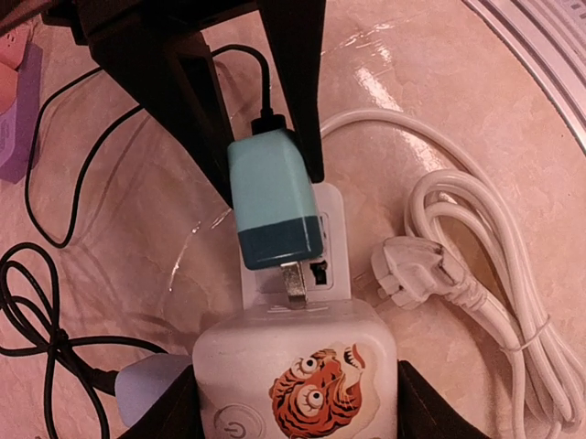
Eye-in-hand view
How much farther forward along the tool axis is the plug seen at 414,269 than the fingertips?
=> about 4.5 centimeters
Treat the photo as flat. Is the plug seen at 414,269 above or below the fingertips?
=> above
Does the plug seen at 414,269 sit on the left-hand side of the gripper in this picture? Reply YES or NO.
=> NO
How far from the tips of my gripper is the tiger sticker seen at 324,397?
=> about 2.2 centimeters
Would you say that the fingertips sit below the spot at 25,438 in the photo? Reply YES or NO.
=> NO
